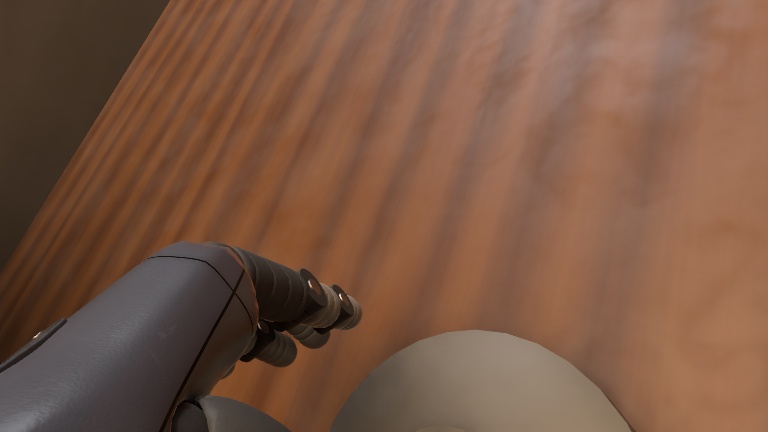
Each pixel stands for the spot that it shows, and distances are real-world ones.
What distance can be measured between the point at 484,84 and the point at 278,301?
0.214 metres

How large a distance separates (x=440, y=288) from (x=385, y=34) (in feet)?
0.757

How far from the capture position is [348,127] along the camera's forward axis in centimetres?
37.6

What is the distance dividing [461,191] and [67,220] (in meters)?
0.498

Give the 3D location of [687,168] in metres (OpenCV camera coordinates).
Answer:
(0.130, -0.020, 0.224)

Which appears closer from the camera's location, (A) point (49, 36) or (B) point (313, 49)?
(B) point (313, 49)

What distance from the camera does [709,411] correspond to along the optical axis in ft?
0.588

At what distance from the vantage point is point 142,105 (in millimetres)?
634

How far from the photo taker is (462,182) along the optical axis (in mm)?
291

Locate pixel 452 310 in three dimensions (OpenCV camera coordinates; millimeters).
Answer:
(33, 46, 255)

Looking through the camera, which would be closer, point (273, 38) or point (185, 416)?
point (185, 416)

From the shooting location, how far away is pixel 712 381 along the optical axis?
18.3 cm

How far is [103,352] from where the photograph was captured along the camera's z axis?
0.285ft

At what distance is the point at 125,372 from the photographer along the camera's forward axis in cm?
8.4

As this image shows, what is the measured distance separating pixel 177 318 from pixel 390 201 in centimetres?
22.0

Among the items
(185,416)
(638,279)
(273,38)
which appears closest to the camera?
(185,416)

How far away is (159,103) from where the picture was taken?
606 mm

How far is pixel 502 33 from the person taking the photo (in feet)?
1.094

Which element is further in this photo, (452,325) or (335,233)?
(335,233)

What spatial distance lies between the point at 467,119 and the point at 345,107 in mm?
113

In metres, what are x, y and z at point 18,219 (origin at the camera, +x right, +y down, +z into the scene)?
(-0.771, 0.007, 1.108)

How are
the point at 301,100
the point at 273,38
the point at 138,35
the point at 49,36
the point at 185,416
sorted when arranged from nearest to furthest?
the point at 185,416, the point at 301,100, the point at 273,38, the point at 49,36, the point at 138,35

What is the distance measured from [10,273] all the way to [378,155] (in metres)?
0.513
